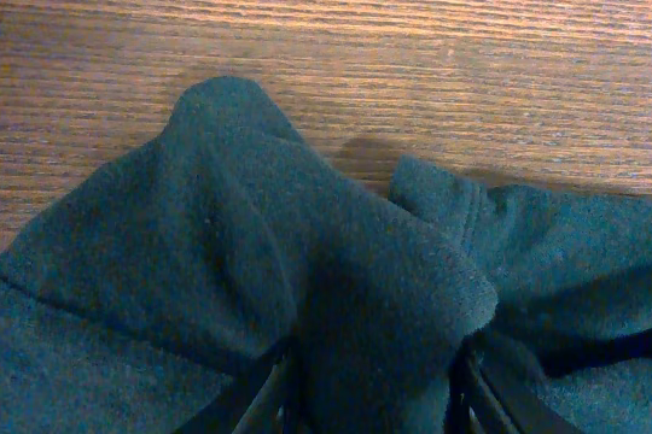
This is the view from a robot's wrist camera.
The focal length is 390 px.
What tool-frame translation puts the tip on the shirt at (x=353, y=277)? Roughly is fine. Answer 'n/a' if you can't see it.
The shirt at (x=353, y=277) is 1 centimetre left, 2 centimetres up and 0 centimetres forward.
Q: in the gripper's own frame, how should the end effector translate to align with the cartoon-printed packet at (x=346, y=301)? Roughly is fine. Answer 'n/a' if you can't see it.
n/a
